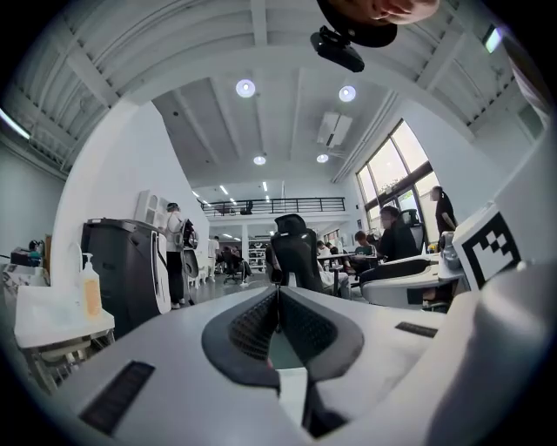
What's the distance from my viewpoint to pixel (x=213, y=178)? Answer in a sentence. It's 6.55 m away.
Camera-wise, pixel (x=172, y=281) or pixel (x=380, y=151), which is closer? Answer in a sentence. The nearer one is pixel (x=172, y=281).
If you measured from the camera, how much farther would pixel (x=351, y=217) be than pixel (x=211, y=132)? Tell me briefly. Approximately 1.37 m.
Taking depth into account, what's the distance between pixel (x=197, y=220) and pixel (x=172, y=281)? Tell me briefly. Straight line: 2.41 m.
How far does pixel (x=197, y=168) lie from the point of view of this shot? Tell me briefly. About 6.44 m.
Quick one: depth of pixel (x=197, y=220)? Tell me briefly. Somewhere near 3.65 m.
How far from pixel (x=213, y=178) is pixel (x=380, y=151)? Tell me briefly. About 8.05 m, straight-line.
